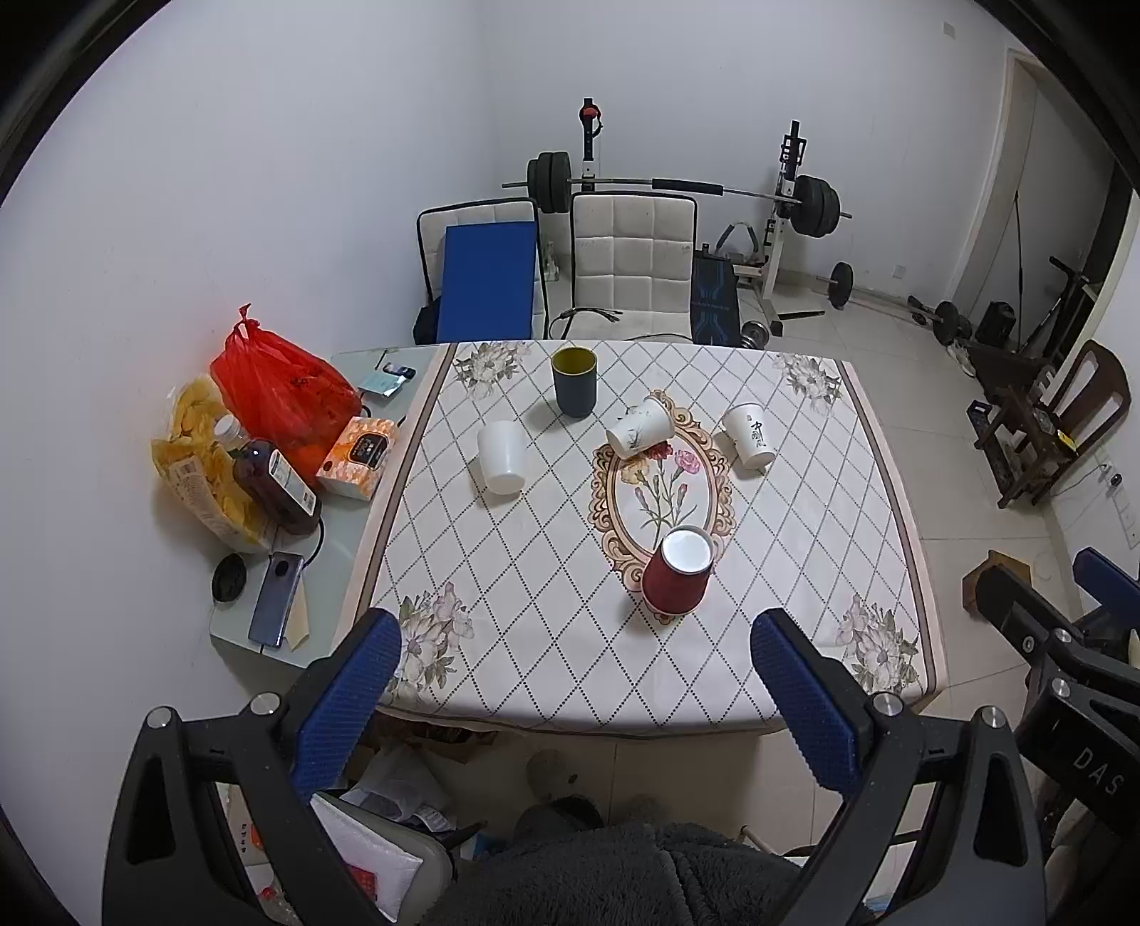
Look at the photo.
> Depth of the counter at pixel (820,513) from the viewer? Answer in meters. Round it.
0.61 meters or so.
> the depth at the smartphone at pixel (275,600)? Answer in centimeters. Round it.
56 centimeters.
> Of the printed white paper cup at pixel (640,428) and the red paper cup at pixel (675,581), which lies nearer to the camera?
The red paper cup is closer.
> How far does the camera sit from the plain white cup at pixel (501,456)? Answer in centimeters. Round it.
Depth: 63 centimeters.
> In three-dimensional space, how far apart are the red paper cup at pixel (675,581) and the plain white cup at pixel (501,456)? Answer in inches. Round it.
12 inches or so.
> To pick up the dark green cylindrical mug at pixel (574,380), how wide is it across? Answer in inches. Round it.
roughly 3 inches
